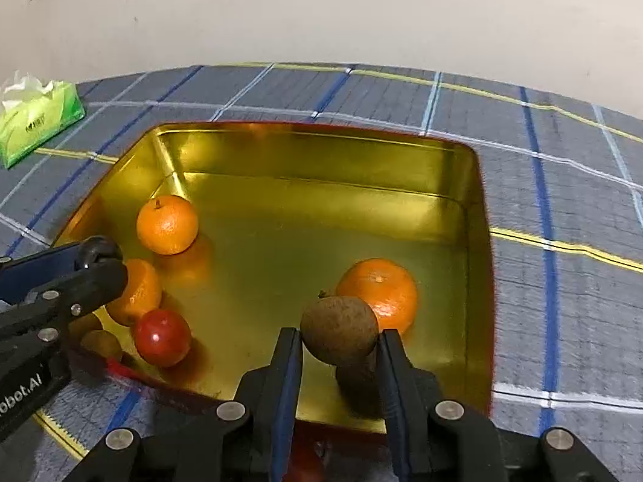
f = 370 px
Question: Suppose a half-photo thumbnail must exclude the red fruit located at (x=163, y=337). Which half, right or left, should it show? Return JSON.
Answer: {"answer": "right"}

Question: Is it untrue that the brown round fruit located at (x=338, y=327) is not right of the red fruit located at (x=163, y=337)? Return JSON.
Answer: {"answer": "yes"}

